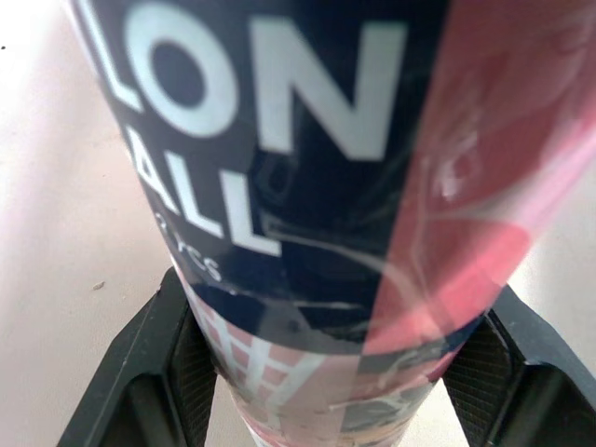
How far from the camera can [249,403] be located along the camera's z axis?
7.0 centimetres

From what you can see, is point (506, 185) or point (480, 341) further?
point (480, 341)

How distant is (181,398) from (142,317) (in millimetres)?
16

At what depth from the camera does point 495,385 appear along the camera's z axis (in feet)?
0.205

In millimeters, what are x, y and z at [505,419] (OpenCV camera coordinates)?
(36, 34, 63)

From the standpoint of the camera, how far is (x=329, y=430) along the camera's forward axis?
0.221ft

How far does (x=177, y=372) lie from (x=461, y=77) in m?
0.059

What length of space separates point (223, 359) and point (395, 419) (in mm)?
36

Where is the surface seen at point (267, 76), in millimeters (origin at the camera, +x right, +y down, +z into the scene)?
(-3, -14, 35)

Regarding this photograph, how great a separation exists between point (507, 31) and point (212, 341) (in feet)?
0.199

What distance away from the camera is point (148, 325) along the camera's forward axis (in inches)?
2.56

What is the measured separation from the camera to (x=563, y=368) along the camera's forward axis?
0.183 feet

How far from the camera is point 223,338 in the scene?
0.199ft

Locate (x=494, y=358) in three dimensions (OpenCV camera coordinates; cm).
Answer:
(3.4, 2.3, 6.3)

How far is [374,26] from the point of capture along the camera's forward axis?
0.105 feet

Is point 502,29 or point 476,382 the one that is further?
point 476,382

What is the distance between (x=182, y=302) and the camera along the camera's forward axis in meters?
0.069

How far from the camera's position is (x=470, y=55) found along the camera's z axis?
0.111 ft

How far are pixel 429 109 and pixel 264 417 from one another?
63 mm

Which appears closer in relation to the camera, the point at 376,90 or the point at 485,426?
the point at 376,90

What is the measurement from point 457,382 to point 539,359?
20 millimetres
